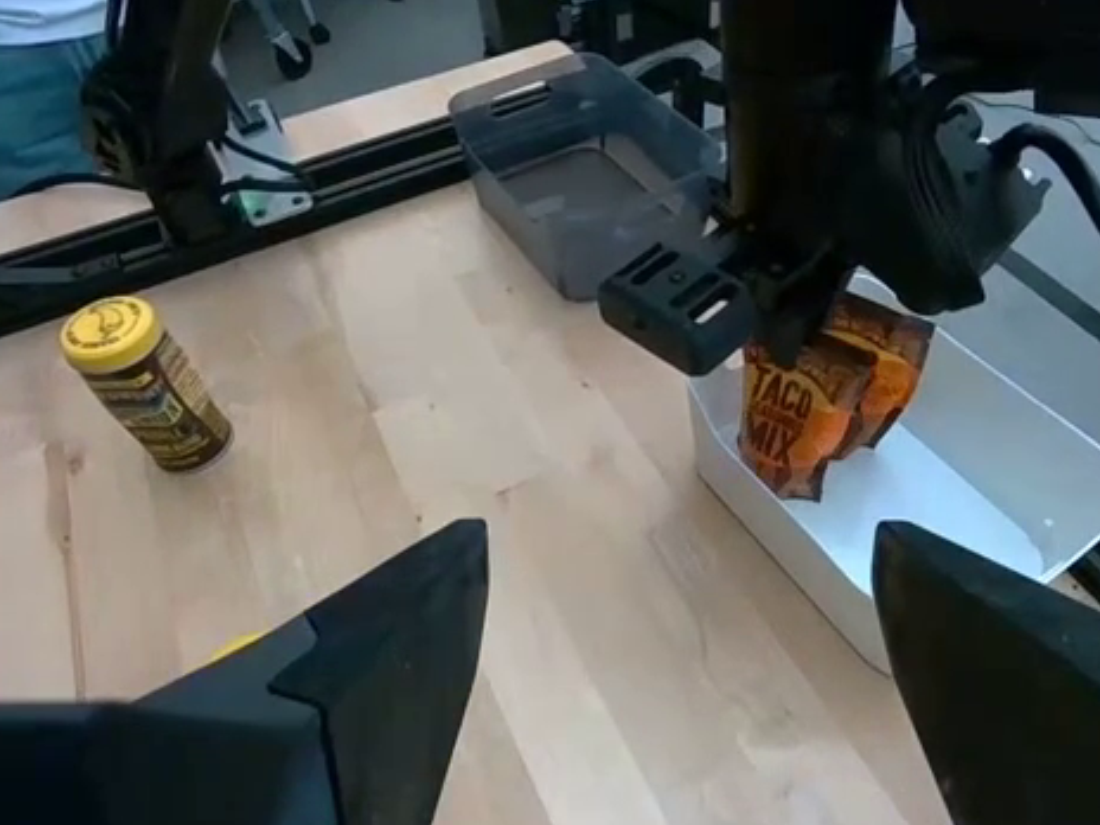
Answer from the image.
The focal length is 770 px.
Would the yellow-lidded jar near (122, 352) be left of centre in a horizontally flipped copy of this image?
No.
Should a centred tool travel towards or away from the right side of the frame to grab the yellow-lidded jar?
Away from.
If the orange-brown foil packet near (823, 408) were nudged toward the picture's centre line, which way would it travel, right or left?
Left.
